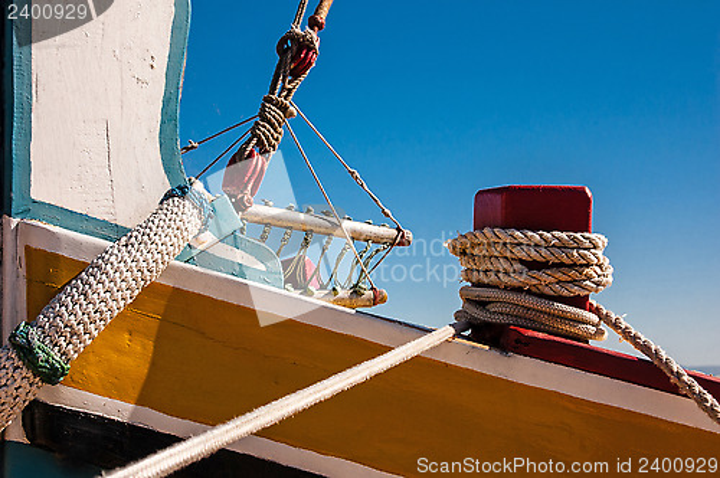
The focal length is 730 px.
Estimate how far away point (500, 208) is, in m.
1.131
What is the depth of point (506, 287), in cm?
111.1
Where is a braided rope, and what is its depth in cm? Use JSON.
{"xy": [534, 246], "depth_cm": 108.0}
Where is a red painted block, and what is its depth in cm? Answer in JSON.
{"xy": [537, 215], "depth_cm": 111.0}
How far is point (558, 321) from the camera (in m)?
1.091
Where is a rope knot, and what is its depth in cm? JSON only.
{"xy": [271, 123], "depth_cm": 174.7}
